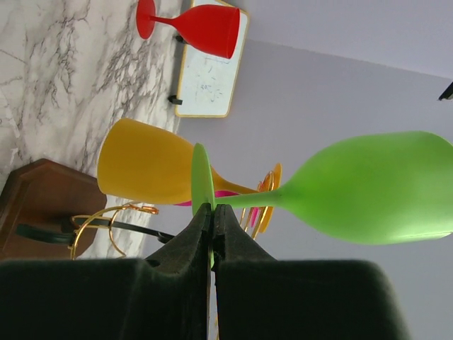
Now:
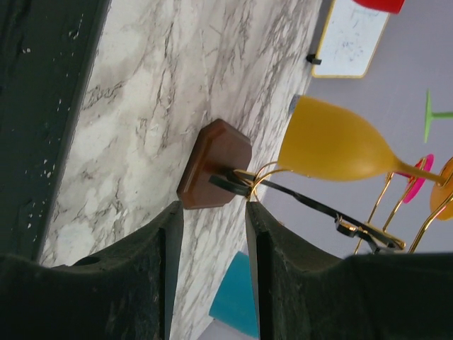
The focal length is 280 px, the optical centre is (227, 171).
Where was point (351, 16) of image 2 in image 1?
[205, 62]
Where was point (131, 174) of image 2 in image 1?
out of view
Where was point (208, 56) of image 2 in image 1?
[6, 85]
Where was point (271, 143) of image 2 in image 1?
hidden
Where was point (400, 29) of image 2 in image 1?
[251, 76]
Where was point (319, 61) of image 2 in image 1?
[180, 101]
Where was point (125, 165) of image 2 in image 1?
out of view
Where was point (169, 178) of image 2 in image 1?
out of view
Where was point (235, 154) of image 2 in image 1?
[76, 197]
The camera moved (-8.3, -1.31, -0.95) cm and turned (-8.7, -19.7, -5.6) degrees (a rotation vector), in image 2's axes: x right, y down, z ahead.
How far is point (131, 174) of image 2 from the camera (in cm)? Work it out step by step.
Same point in image 1: out of view, so can't triangulate
Estimated depth ≈ 27.8 cm
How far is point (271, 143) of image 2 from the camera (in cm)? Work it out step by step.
Same point in image 1: hidden, so can't triangulate
Estimated depth ≈ 71.3 cm
